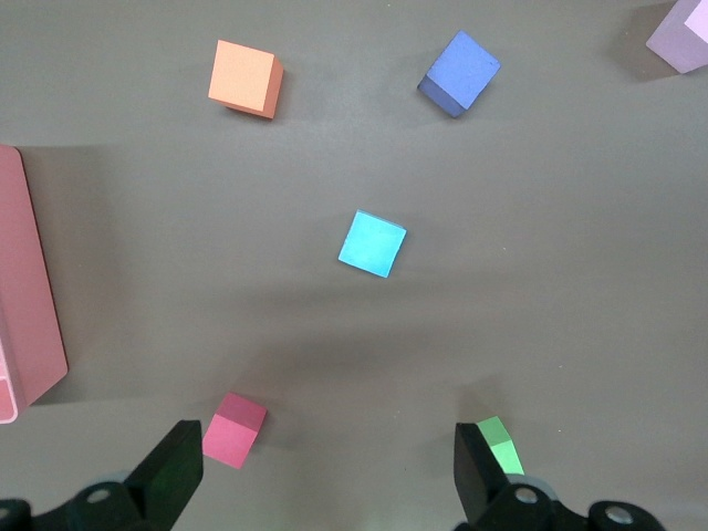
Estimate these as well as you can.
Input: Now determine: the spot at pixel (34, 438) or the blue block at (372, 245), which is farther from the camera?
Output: spot at pixel (34, 438)
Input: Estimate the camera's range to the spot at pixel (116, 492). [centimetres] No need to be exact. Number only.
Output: 10
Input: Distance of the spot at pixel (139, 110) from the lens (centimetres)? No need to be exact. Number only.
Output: 51
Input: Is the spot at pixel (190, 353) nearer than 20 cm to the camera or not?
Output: Nope.
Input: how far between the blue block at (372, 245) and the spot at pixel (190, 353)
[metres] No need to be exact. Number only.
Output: 0.29
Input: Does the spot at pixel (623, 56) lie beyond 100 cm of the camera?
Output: Nope.
